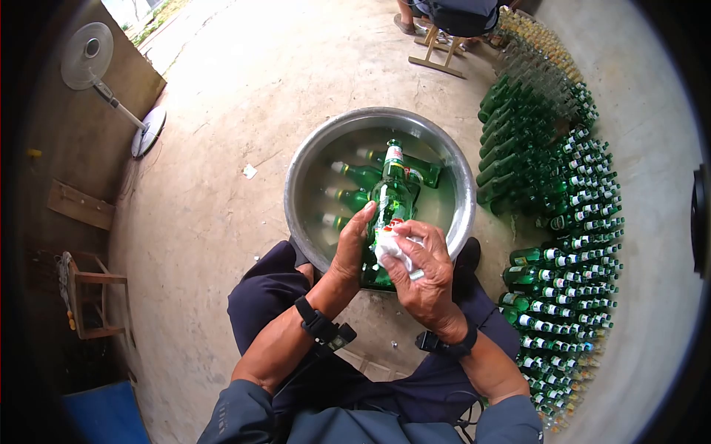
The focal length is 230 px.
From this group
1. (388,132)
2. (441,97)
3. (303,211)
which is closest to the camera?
(303,211)

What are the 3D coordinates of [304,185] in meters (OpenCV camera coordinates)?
(-0.149, -0.096, 0.561)

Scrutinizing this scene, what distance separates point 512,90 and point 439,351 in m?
1.058

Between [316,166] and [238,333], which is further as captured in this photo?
[316,166]

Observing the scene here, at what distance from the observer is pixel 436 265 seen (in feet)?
0.839

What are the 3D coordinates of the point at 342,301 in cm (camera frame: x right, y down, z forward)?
(-3.0, 11.7, 32.4)

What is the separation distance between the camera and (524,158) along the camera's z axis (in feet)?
2.208

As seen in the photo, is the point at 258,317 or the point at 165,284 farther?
the point at 165,284

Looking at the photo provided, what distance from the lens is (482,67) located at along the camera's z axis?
101.0 cm

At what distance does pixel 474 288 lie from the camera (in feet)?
1.819

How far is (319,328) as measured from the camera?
11.92 inches

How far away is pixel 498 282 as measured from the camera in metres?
0.772

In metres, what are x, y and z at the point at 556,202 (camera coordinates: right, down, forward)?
(0.837, -0.088, 0.716)

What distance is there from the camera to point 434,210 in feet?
1.971

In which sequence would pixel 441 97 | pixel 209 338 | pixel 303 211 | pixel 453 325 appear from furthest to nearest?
1. pixel 441 97
2. pixel 209 338
3. pixel 303 211
4. pixel 453 325

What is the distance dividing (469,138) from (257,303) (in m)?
1.000

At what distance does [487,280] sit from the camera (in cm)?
78.0

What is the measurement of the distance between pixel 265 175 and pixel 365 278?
0.734 metres

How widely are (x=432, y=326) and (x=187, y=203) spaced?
1.086 meters

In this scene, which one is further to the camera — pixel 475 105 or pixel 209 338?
pixel 475 105

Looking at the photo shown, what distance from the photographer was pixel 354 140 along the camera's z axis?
625mm

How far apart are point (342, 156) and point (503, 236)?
711 millimetres

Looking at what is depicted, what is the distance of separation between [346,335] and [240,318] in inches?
7.00
